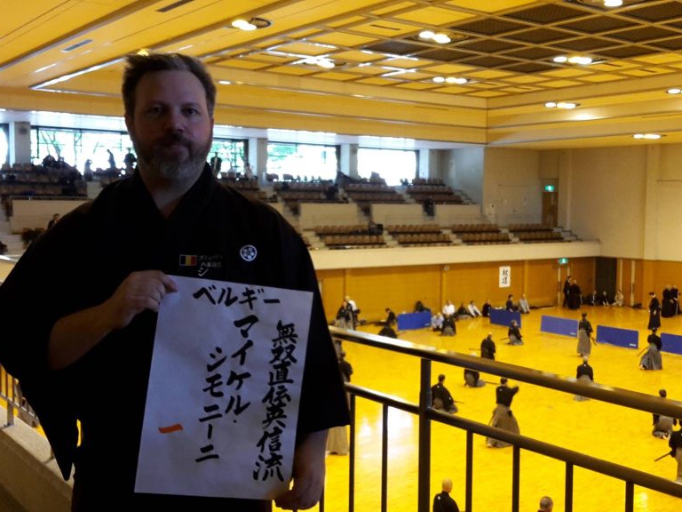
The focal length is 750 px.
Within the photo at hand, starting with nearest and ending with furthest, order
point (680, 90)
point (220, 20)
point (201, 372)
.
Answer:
point (201, 372) → point (220, 20) → point (680, 90)

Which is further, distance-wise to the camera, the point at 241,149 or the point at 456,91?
the point at 241,149

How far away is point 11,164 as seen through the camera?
2826cm

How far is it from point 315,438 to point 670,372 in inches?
760

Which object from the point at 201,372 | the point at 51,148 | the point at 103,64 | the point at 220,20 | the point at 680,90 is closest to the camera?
the point at 201,372

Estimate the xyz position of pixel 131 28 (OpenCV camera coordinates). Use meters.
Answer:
(-2.94, -3.20, 10.77)

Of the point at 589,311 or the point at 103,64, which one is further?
the point at 589,311

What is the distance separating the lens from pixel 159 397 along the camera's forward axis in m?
1.86

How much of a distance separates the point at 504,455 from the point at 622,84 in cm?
1289

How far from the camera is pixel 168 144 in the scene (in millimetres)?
1885

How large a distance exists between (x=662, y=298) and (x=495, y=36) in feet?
66.4

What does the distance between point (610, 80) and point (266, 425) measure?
2136 centimetres

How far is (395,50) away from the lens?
17.3 meters

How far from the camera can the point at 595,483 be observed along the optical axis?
37.1 ft

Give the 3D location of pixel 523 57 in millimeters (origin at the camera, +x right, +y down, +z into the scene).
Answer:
(4374, -4758, 17903)

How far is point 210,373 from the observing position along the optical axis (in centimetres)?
188

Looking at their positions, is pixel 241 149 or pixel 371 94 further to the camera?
pixel 241 149

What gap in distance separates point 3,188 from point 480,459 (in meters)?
19.2

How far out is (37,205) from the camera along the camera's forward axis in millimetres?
24335

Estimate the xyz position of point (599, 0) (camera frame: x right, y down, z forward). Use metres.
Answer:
(4.33, -4.27, 12.43)

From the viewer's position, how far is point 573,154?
3514 centimetres

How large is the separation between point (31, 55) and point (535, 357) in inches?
572

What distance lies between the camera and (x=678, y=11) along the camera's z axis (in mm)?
13307
